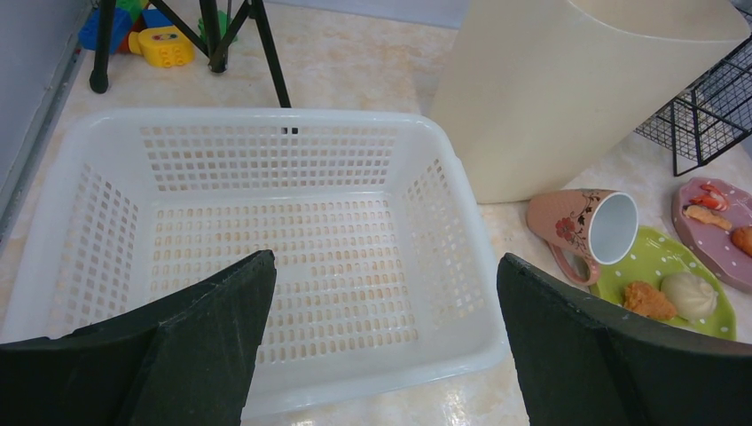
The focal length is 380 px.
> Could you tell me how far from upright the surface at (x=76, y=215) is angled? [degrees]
13
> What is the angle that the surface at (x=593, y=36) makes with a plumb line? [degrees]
8
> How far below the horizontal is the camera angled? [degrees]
57
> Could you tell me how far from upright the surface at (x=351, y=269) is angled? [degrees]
90
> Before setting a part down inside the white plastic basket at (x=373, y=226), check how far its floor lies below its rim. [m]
0.103
